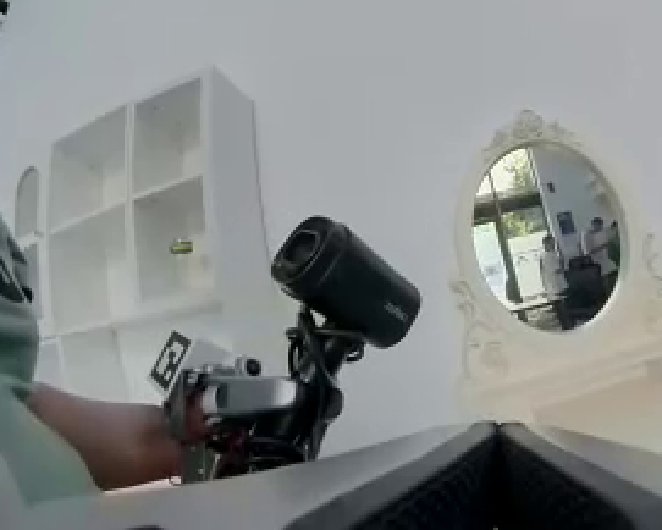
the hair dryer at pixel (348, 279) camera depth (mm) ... 290
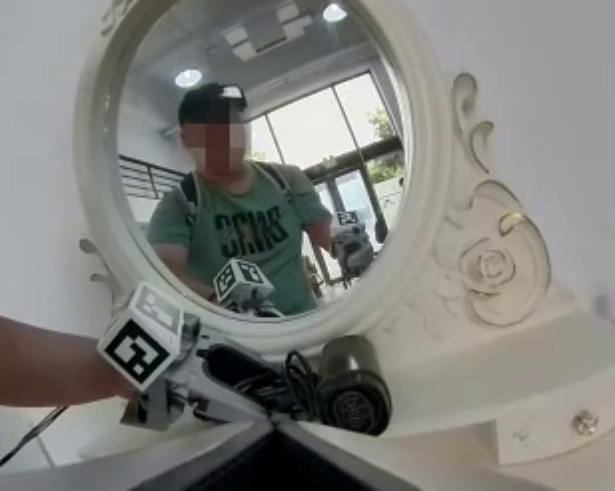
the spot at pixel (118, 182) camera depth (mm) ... 453
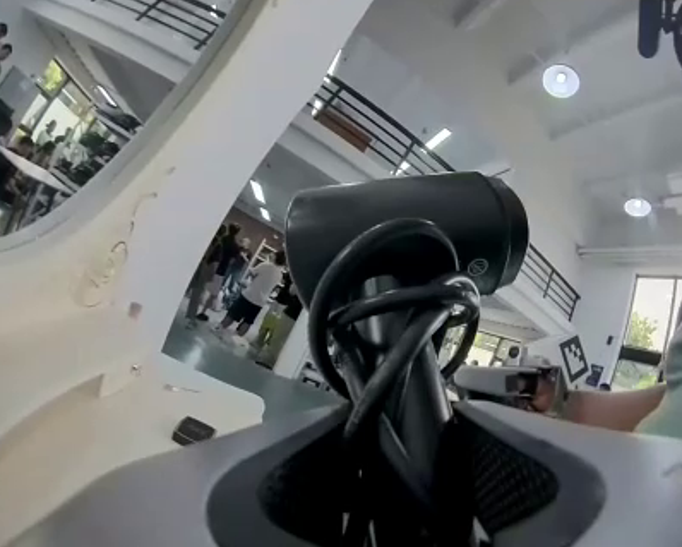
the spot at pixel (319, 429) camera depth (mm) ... 88
